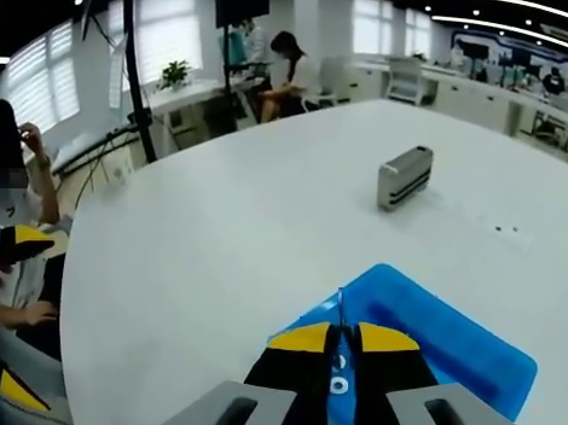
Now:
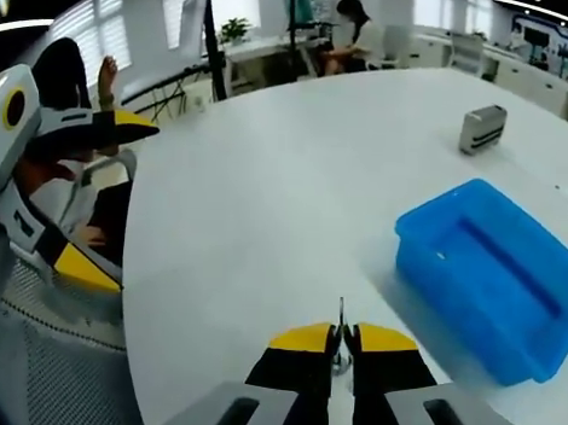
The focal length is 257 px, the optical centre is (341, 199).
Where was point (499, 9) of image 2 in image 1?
[438, 27]
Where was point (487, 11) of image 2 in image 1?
[426, 31]
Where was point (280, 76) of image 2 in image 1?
[221, 120]
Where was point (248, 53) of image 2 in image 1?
[187, 99]
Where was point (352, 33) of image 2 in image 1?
[287, 70]
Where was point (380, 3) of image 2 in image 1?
[318, 34]
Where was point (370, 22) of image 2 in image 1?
[305, 57]
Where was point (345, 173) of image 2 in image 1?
[246, 257]
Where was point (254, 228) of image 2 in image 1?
[160, 328]
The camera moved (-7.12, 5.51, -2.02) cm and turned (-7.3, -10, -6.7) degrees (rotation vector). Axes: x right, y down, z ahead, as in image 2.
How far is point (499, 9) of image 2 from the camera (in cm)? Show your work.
Match in image 1: (438, 27)
Lens distortion: too large to triangulate
Depth ≈ 382.8 cm
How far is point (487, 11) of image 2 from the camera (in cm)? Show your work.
Match in image 1: (426, 31)
Lens distortion: too large to triangulate
Depth ≈ 403.5 cm
